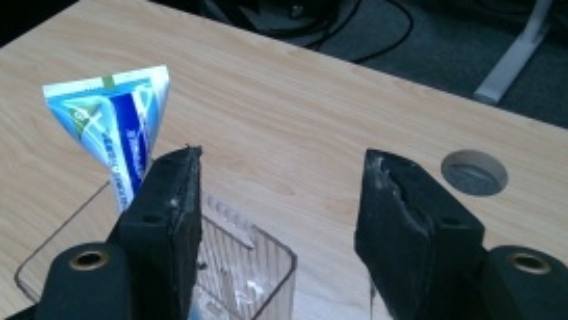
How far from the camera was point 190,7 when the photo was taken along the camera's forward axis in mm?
1506

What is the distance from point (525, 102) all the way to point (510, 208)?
1177mm

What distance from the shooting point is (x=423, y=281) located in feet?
0.255

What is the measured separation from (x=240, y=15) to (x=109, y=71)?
41.04 inches

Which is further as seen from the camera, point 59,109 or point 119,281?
point 59,109

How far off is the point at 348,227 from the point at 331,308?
6.6 centimetres

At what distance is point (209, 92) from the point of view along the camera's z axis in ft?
1.501

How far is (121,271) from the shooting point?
65 mm

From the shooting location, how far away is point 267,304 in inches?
7.21

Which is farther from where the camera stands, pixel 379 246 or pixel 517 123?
pixel 517 123

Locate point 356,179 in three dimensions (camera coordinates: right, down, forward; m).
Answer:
(0.058, 0.016, 0.373)

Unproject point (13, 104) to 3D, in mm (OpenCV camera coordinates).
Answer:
(-289, -59, 460)

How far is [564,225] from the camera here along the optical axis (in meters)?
0.338

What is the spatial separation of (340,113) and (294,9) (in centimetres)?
135.4

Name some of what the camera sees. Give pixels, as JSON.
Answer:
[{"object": "clear plastic box", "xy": [252, 281]}]

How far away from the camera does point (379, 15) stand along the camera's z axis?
171.4cm

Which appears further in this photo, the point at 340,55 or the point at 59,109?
the point at 340,55

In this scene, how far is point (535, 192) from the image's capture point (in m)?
0.359
